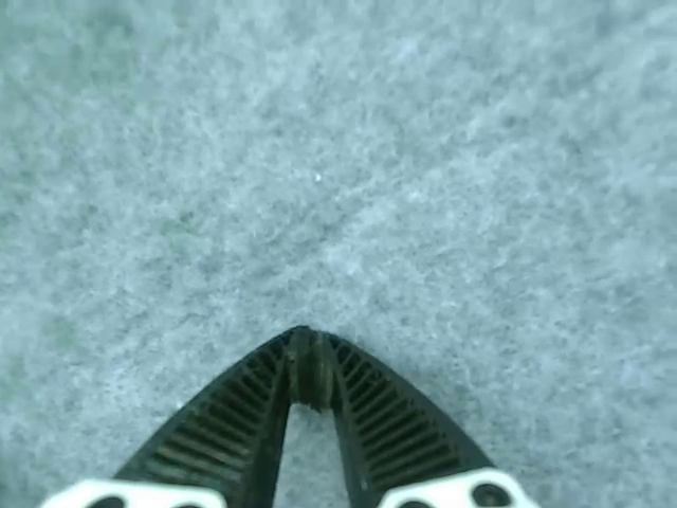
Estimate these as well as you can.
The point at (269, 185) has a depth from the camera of 11 centimeters.
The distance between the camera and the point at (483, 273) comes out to 11 centimeters.
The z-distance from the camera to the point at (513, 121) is 10 centimeters.
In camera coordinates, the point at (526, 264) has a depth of 11 centimeters.
